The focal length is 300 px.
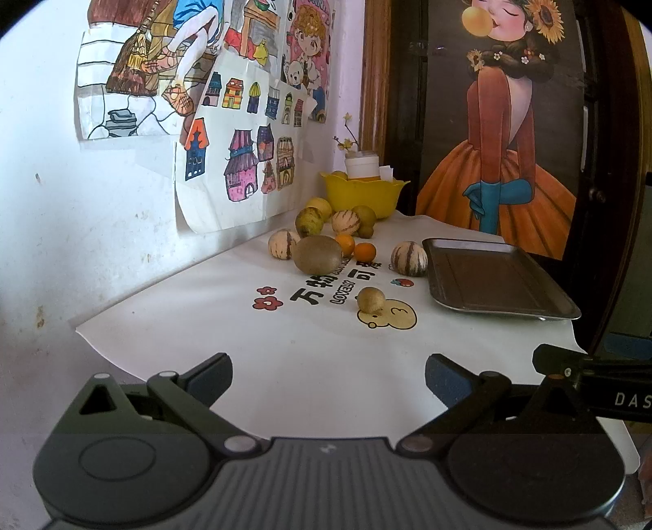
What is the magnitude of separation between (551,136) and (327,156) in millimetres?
775

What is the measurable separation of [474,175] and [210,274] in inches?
35.30

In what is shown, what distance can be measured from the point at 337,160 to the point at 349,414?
29.09 inches

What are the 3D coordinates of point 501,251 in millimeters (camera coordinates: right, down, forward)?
(336, -61, 518)

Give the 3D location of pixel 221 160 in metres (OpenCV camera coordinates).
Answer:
(-0.149, -0.170, 0.378)

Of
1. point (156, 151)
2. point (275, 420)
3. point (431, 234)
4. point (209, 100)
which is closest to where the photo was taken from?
point (275, 420)

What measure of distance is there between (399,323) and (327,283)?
4.35 inches

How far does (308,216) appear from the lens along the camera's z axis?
0.525 metres

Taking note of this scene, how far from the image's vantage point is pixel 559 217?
2.675 feet

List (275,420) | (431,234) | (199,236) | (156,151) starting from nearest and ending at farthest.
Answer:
(275,420), (156,151), (199,236), (431,234)

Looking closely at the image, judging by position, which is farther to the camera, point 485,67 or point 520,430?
point 485,67

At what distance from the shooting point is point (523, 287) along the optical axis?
38.5cm

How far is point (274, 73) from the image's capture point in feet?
1.413

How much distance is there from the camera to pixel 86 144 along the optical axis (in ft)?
0.609

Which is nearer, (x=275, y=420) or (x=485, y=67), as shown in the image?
(x=275, y=420)

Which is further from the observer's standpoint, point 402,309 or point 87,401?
point 402,309

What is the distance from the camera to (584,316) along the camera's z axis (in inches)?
30.94

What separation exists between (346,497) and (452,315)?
11.77 inches

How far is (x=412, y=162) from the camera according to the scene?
944mm

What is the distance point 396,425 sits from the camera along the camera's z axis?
17.5 centimetres

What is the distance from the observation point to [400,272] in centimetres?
40.5

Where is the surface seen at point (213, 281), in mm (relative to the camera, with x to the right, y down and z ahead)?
(-137, -2, 341)

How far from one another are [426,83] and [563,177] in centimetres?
57.4
